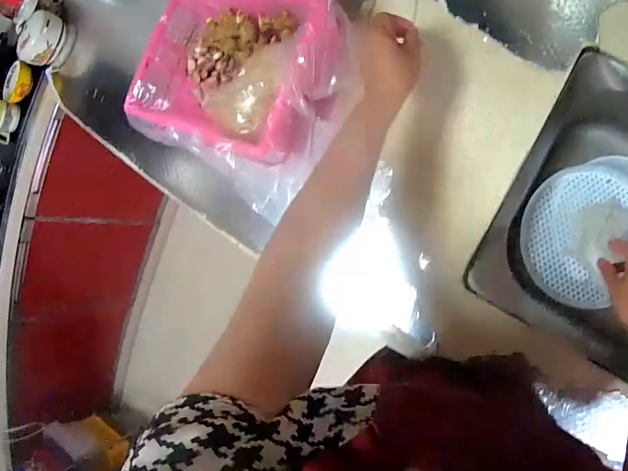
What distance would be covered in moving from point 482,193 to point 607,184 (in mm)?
260

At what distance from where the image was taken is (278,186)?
54.6cm

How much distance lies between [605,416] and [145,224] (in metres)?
1.616

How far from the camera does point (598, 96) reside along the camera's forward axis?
47.1 cm

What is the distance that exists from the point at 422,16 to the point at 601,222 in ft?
1.327

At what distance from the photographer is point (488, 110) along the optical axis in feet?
1.629

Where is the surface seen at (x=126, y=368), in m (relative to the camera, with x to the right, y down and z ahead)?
(-0.884, 0.579, 1.761)

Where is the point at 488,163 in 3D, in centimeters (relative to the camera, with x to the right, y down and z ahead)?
(21.5, -9.2, 49.8)

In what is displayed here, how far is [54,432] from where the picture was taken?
4.425 feet

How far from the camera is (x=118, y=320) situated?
165.0 centimetres

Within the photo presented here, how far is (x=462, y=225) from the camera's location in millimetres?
510

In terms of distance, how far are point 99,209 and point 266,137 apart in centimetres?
122.7

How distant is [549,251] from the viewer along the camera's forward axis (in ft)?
1.987

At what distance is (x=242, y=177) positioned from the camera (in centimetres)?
61.7

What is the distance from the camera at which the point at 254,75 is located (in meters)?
0.528

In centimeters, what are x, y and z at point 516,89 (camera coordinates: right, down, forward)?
(25.0, -19.1, 48.1)
